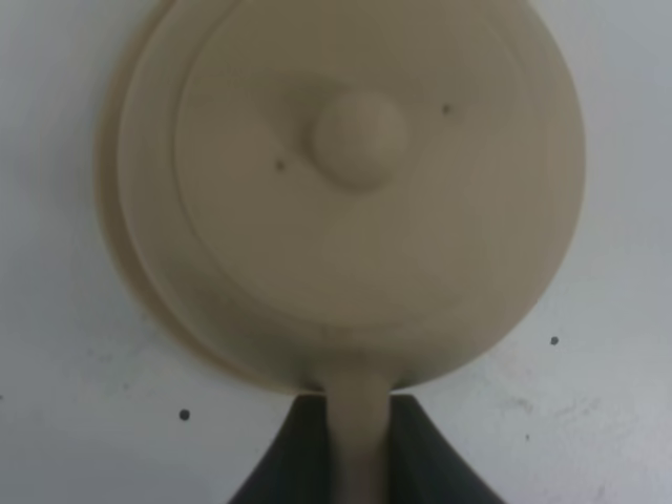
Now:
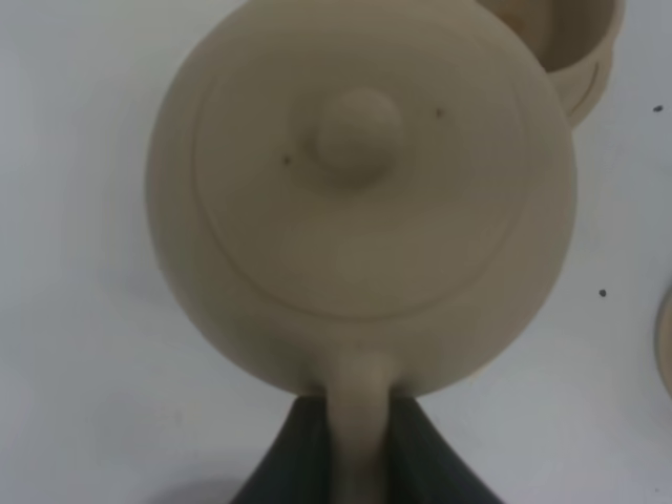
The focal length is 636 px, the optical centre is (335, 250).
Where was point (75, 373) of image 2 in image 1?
out of view
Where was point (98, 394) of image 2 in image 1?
out of view
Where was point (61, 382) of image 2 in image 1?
out of view
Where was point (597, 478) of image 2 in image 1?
out of view
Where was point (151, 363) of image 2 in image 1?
out of view
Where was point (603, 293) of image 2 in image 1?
out of view
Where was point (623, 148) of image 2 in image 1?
out of view
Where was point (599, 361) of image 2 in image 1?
out of view
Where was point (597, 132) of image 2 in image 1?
out of view
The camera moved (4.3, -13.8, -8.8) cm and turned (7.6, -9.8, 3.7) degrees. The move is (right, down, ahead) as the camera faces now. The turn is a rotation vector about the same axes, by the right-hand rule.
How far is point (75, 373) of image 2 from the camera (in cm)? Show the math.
Same point in image 1: out of view, so can't triangulate
Estimated depth ~ 27.2 cm
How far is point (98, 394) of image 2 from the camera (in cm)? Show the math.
Same point in image 1: out of view, so can't triangulate
Estimated depth ~ 27.1 cm
